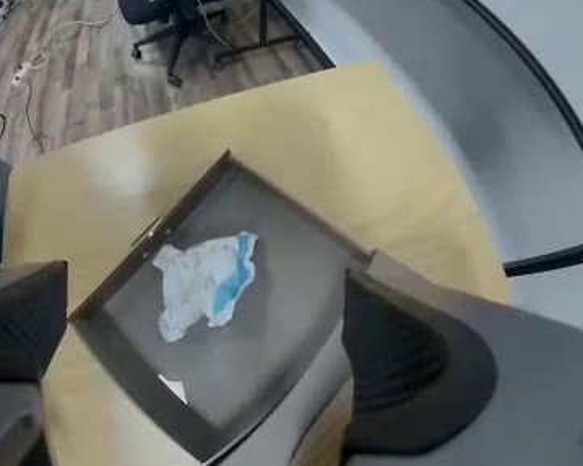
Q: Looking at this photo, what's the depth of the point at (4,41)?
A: The camera is 83.9 centimeters from the point at (4,41).
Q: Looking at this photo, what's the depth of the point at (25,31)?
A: The camera is 90.8 centimeters from the point at (25,31).
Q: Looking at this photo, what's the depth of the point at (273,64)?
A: The camera is 117.5 centimeters from the point at (273,64).
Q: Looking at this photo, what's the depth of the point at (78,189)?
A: The camera is 23.6 centimeters from the point at (78,189).
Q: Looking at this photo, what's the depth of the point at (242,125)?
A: The camera is 29.2 centimeters from the point at (242,125).
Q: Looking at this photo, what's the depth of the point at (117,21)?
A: The camera is 107.7 centimeters from the point at (117,21).
